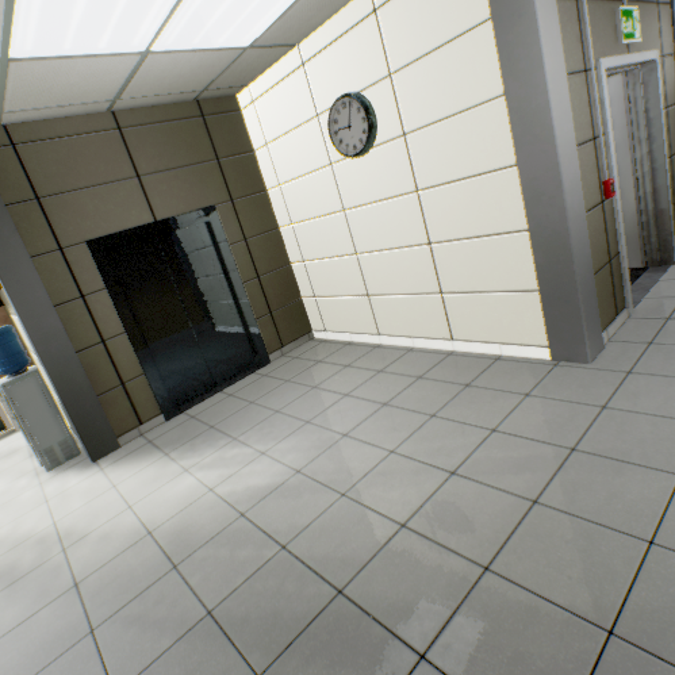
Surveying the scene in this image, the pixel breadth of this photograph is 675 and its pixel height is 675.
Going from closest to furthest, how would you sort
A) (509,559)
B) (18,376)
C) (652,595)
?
(652,595) → (509,559) → (18,376)

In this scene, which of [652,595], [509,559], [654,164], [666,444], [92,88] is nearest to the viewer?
[652,595]

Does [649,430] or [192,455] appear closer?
[649,430]

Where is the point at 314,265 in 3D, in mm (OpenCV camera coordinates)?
(-308, -933, 5502)

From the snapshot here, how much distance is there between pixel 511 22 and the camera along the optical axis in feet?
9.39

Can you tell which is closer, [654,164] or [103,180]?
[103,180]

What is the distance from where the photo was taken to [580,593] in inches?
75.0

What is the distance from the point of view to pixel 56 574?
2896 millimetres

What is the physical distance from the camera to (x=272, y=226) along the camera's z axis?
5618 millimetres

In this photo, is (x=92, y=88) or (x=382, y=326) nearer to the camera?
(x=92, y=88)

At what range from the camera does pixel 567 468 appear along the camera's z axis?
257cm

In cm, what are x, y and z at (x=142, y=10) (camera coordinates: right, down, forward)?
(-127, -214, 265)

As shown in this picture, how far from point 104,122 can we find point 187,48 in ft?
4.67

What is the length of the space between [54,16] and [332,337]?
4.26m

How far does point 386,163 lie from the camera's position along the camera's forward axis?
4068 mm

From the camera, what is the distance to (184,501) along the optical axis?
3.29m

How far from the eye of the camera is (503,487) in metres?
2.56

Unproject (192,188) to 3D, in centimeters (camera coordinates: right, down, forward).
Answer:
(-170, -175, 488)

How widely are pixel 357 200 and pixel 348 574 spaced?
11.4 ft

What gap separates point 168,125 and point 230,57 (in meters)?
1.18

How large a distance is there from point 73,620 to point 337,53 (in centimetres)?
476

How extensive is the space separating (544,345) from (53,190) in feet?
15.5

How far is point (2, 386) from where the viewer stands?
13.5ft
